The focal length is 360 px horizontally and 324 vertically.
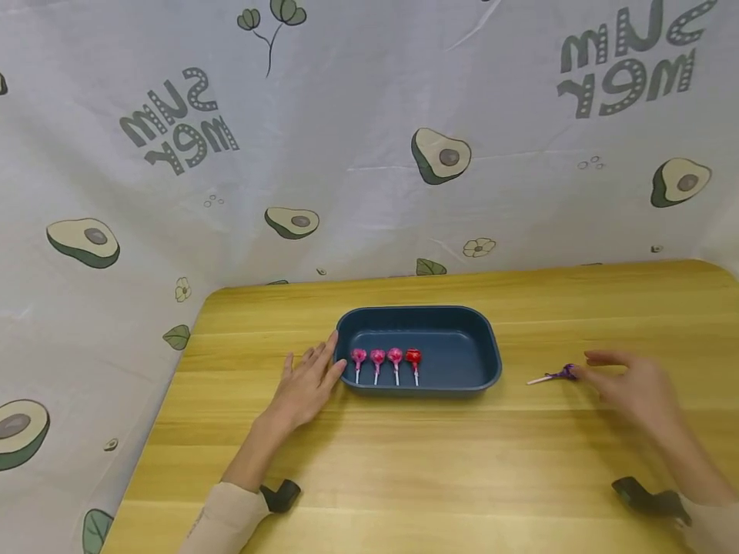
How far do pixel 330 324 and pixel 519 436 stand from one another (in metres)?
0.355

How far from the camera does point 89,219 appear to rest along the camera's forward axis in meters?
0.445

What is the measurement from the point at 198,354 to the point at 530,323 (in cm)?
60.4

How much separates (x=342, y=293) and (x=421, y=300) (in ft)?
0.524

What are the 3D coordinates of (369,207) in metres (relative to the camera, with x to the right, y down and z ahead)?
(-0.001, -0.134, 0.627)

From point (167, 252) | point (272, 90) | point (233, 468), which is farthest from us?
point (167, 252)

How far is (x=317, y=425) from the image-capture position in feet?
1.770

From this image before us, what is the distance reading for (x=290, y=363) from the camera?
58.3 cm

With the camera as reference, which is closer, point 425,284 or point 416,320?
point 416,320

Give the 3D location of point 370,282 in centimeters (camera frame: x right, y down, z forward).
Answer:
(0.0, 1.4, 76.0)

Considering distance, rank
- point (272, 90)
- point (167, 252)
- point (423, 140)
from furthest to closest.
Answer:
point (167, 252) > point (423, 140) > point (272, 90)

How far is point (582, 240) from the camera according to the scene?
69.5 centimetres

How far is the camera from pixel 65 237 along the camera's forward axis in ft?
1.352

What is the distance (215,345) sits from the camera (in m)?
0.666

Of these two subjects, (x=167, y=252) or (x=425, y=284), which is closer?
(x=167, y=252)

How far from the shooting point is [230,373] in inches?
24.19

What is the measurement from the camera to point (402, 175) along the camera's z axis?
578mm

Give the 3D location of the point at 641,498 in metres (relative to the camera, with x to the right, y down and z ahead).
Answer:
(0.289, 0.264, 0.425)

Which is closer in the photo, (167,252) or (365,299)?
(167,252)

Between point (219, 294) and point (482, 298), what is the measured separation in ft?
1.772

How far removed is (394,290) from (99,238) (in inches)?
20.41

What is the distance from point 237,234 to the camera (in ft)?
2.175

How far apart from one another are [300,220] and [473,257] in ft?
1.121
